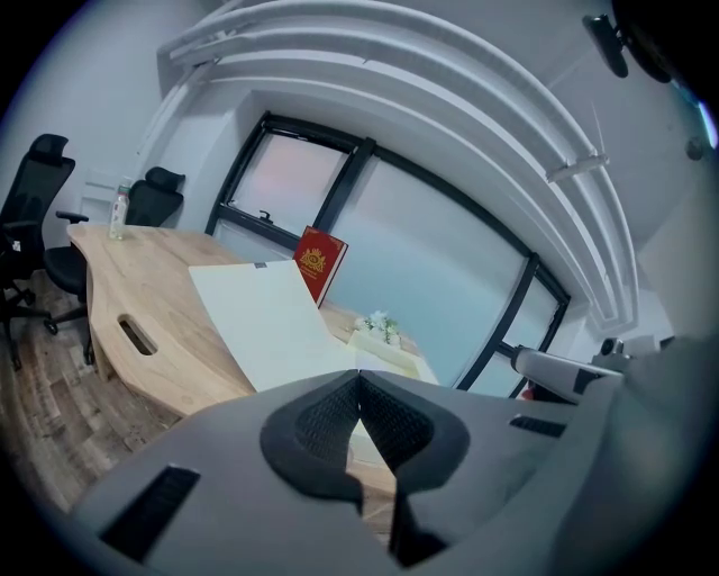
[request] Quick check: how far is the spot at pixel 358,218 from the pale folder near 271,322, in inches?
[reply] around 42.3 inches
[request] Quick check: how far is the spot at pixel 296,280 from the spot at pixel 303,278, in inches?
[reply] around 7.7 inches
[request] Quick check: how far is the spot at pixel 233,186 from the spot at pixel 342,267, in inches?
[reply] around 43.6 inches
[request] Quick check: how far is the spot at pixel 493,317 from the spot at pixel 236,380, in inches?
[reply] around 68.7 inches
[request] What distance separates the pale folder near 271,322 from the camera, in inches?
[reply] around 9.4 inches
